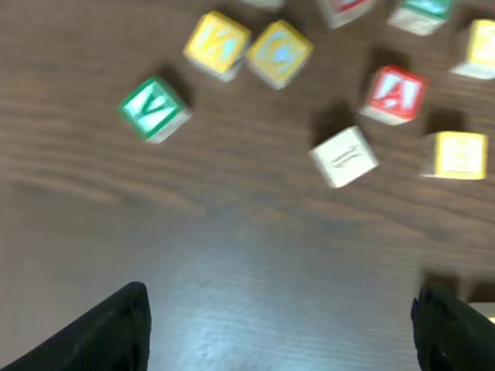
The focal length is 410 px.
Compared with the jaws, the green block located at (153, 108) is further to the left in the image.
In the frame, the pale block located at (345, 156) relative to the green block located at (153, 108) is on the right.
